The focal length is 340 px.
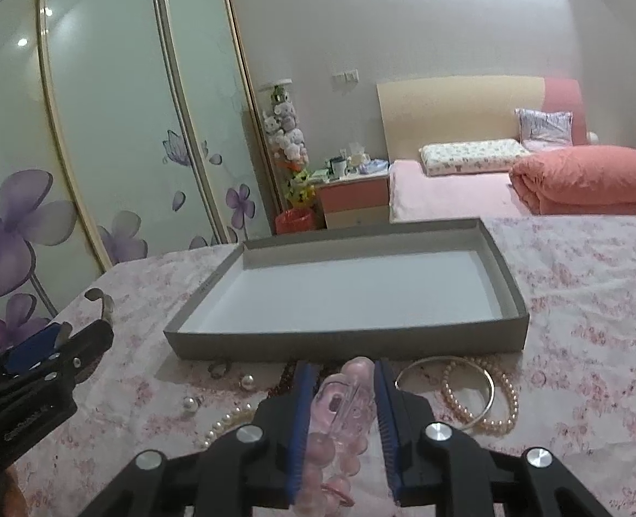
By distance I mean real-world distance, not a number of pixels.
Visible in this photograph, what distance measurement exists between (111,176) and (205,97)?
2.790ft

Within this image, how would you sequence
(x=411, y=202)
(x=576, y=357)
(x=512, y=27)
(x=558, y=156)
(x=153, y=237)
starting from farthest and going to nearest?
(x=512, y=27), (x=411, y=202), (x=153, y=237), (x=558, y=156), (x=576, y=357)

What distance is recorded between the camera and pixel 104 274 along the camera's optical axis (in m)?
0.64

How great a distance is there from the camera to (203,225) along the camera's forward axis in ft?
5.38

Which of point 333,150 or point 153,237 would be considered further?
point 333,150

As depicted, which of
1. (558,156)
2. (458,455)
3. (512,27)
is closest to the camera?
(458,455)

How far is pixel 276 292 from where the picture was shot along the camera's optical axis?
38.4 cm

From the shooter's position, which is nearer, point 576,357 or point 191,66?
point 576,357

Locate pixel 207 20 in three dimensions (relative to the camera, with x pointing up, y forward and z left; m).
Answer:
(1.503, 1.633, 0.715)

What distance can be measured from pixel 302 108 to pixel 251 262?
2.01 meters

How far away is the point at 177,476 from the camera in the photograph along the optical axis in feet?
0.20

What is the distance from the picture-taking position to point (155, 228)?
4.271ft

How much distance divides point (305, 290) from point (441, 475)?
0.32m

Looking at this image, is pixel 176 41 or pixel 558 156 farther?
pixel 176 41

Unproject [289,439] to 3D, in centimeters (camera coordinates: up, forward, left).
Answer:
(-4.2, 7.0, 0.7)

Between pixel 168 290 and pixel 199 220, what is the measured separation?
48.49 inches

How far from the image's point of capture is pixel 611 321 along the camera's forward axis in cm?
20.7

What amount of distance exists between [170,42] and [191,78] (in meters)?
0.26

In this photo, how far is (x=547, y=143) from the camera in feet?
5.43

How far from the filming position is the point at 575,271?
0.929 ft

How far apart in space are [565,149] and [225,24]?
2170 mm

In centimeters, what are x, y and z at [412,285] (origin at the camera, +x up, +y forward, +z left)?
(-2.7, 33.4, -9.6)

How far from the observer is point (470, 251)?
0.37m
